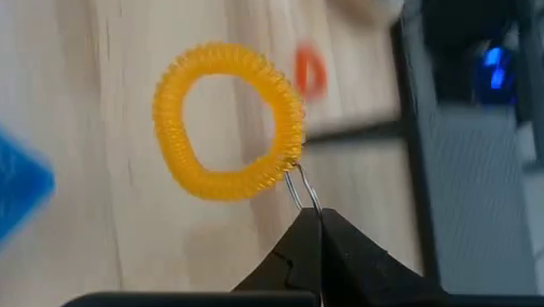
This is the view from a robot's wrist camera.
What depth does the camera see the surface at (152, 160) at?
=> 26.5 cm, roughly.
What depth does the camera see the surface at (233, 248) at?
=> 29.6 cm, roughly.
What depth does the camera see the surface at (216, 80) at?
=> 30.7 cm, roughly.
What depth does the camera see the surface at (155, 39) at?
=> 27.9 cm, roughly.
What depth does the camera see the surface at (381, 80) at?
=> 46.3 cm, roughly.
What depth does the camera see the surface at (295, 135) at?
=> 11.3 cm, roughly.
